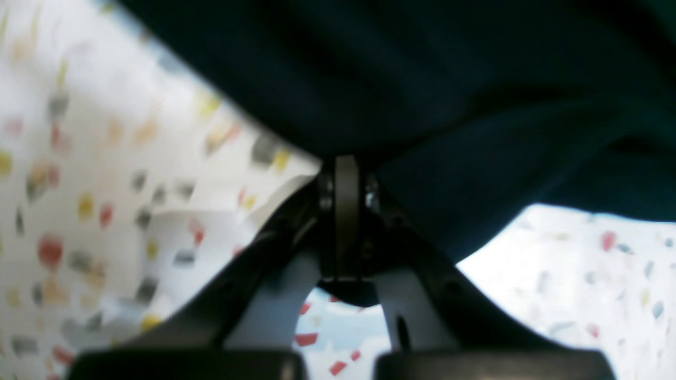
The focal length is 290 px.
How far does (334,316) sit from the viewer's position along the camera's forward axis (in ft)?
0.518

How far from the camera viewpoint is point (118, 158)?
140 millimetres

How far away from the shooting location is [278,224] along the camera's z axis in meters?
0.085

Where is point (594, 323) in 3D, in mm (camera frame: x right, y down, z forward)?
(157, 82, 177)

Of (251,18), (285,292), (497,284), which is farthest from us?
(497,284)

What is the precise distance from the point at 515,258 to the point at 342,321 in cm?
10.8

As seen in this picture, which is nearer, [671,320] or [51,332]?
[51,332]

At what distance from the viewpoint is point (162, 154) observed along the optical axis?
0.468 feet

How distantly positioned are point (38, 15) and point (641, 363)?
0.388 m

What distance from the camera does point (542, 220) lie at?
0.169 m

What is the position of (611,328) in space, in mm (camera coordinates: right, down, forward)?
(169, 85, 177)

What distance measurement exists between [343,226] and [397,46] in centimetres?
9.0

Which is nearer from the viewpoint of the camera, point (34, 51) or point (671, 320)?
point (34, 51)

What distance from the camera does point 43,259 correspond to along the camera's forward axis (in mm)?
140

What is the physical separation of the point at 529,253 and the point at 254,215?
0.161 metres

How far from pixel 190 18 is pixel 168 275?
4.95 inches

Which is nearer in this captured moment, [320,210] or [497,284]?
[320,210]

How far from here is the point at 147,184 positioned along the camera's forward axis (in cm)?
14.3

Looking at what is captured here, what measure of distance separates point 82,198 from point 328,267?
0.130 meters

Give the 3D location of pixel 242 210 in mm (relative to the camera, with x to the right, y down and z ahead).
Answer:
(-53, 9, 150)

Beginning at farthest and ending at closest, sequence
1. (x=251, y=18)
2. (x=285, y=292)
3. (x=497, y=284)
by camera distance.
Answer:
(x=497, y=284), (x=251, y=18), (x=285, y=292)

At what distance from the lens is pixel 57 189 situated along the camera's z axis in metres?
0.138

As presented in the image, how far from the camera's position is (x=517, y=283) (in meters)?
0.171
